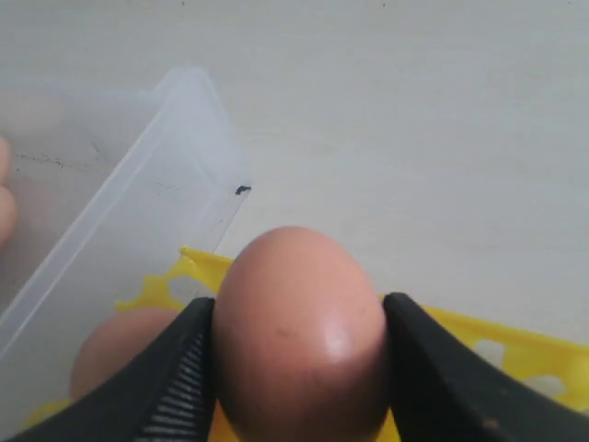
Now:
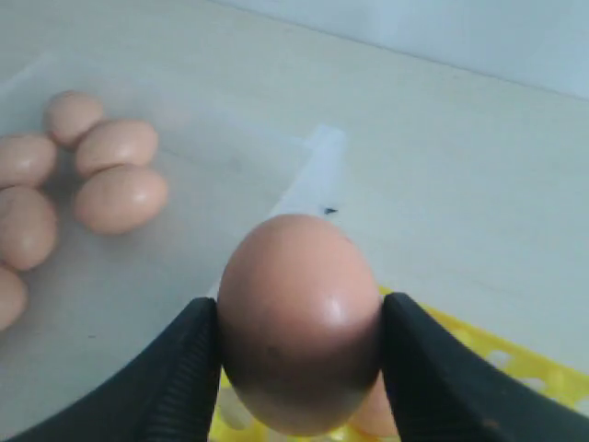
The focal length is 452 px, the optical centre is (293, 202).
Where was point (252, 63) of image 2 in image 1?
[147, 43]
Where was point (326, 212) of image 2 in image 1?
[237, 192]
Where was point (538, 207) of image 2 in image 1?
[513, 128]
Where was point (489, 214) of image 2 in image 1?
[448, 150]
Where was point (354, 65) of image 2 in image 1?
[266, 19]
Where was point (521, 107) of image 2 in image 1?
[473, 17]
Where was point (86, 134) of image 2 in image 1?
out of view
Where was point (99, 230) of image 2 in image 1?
out of view
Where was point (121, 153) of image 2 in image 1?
out of view
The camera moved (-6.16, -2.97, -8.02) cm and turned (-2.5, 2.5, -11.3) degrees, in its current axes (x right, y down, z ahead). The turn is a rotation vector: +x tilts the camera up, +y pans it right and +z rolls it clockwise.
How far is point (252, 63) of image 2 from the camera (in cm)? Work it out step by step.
Match in image 1: (147, 43)
Lens distortion: small
With the camera's turn undone = (147, 43) rotated by (2.5, -2.5, 11.3) degrees = (159, -10)
Shift in x = 159 - 252 = -93 px
Pixels from centre = 159 - 293 = -134 px
Depth = (focal length * move right - pixels from centre * move ahead) / shift = (452 * (-6.16) - (-134) * (-8.02)) / (-93) = (-2784.32 - 1074.68) / (-93) = -3859 / (-93) = 41.5 cm
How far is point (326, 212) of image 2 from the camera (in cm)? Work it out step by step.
Match in image 1: (237, 192)
Lens distortion: small
With the camera's turn undone = (237, 192) rotated by (2.5, -2.5, 11.3) degrees = (222, 159)
Shift in x = 222 - 326 = -104 px
Pixels from centre = 222 - 293 = -71 px
Depth = (focal length * move right - pixels from centre * move ahead) / shift = (452 * (-6.16) - (-71) * (-8.02)) / (-104) = (-2784.32 - 569.42) / (-104) = -3353.74 / (-104) = 32.2 cm
